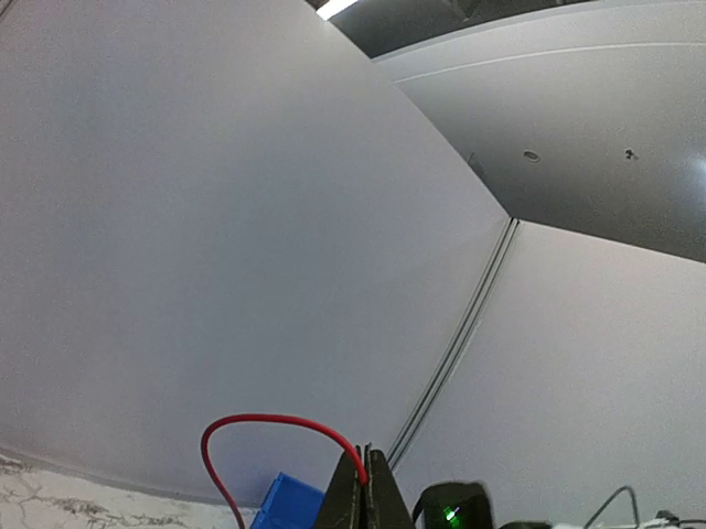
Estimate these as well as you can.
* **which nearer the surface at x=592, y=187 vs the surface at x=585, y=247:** the surface at x=585, y=247
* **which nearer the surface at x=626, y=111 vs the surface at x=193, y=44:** the surface at x=193, y=44
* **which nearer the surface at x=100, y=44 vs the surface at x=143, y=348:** the surface at x=100, y=44
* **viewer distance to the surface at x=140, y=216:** 491 millimeters
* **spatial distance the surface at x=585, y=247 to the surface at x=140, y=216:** 975 millimeters
